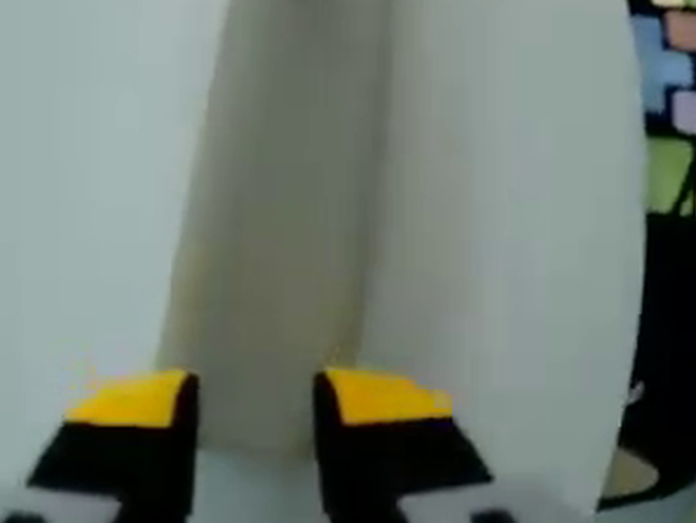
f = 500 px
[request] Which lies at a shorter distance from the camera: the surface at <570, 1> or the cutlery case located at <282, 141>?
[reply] The cutlery case located at <282, 141> is the nearer one.
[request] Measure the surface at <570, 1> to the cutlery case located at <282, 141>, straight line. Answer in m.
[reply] My estimate is 0.161 m.
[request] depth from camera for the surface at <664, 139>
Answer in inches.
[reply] The camera is 8.5 in from the surface at <664, 139>.
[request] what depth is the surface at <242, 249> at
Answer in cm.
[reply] 13.1 cm or so.
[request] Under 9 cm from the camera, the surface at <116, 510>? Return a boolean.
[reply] true
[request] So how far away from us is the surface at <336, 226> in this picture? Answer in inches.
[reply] Depth: 5.5 in.
